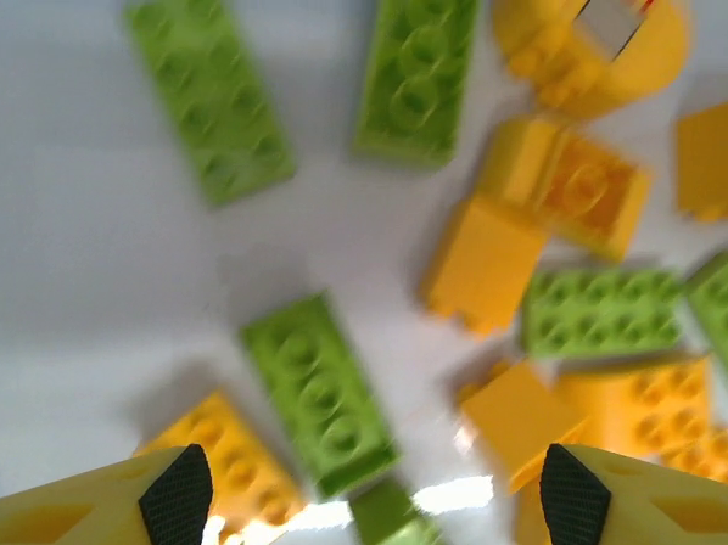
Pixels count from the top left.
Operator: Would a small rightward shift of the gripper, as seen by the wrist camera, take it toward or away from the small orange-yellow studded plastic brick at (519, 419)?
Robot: Toward
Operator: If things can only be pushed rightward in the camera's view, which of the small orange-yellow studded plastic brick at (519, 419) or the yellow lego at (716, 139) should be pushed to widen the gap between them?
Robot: The yellow lego
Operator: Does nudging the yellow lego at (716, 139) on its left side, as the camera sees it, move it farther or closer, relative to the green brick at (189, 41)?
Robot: Farther
